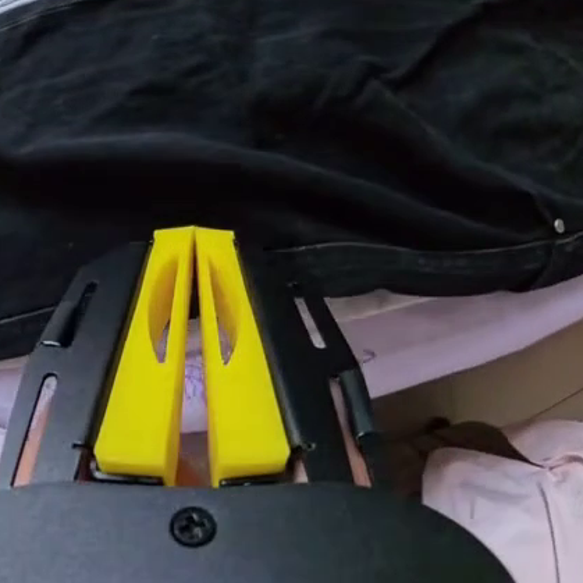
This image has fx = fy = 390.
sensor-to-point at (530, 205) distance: 0.32 meters
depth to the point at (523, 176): 0.32 meters
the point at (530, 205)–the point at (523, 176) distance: 0.03 meters
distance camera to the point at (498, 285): 0.31 meters
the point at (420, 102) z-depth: 0.30 meters
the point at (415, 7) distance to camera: 0.30 meters
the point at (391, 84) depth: 0.30 meters
